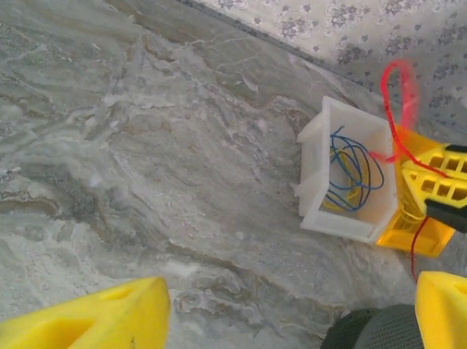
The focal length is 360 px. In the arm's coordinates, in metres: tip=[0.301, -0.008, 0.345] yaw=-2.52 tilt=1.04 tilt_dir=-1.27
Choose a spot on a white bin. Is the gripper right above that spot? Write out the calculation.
White bin: pixel (313, 203)
Where the gripper would land: (126, 342)
Offset right in the picture ≈ 0.181 m
Offset up in the picture ≈ 0.160 m
Picture right, in the arm's axes = (cos(yaw), sin(yaw)) = (cos(-2.52), sin(-2.52)) = (-0.813, -0.582)
Picture up, in the arm's axes = (-sin(yaw), cos(yaw)) = (0.582, -0.813)
Move = offset right · picture right + offset up · picture up = 0.181 · (-0.813, -0.582) + 0.160 · (0.582, -0.813) = (-0.054, -0.235) m
Target = tip + move = (0.301, -0.008) + (-0.054, -0.235) = (0.247, -0.243) m
Length of the move = √((-0.054)² + (-0.235)²) = 0.241 m
Lined up (within 0.02 m)? 0.241 ≥ 0.02, so no
